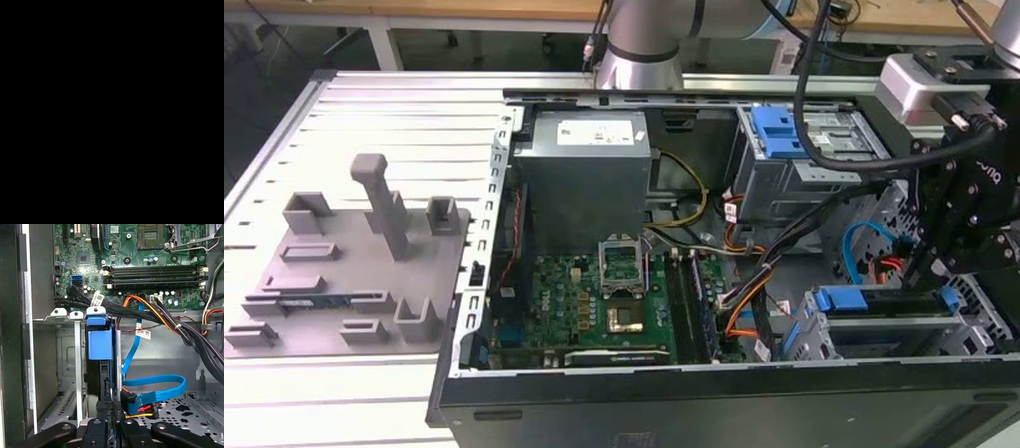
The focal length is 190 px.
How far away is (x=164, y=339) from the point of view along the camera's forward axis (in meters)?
0.329

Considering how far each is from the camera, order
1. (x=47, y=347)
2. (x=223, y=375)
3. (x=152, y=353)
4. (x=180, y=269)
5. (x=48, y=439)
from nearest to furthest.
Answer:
(x=48, y=439) → (x=223, y=375) → (x=47, y=347) → (x=180, y=269) → (x=152, y=353)

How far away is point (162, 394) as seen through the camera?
0.181 m

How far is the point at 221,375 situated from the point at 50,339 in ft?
0.756

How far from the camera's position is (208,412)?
0.883 ft

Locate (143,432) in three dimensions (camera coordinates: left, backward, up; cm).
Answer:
(-1.7, -10.1, -5.3)

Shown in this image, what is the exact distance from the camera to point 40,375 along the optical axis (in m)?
0.224

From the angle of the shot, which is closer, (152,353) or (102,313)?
(102,313)

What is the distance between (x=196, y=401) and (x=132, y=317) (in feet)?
0.597

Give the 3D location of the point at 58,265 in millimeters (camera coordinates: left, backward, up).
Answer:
(87, -297, 115)

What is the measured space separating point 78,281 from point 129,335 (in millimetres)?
126

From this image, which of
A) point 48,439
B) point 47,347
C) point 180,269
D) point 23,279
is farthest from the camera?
point 180,269

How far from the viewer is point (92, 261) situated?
0.304m

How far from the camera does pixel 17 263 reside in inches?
5.86

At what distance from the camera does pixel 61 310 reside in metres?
0.166

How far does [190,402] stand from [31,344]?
0.843 feet

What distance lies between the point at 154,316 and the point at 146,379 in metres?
0.092

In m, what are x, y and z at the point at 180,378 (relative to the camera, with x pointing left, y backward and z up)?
(-0.067, -0.185, -0.042)

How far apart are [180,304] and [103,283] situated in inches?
5.15

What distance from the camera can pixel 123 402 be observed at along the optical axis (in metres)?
0.166

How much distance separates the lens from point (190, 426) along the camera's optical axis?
0.750 ft

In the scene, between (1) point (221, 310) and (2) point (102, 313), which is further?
(1) point (221, 310)

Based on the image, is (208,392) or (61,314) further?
(208,392)
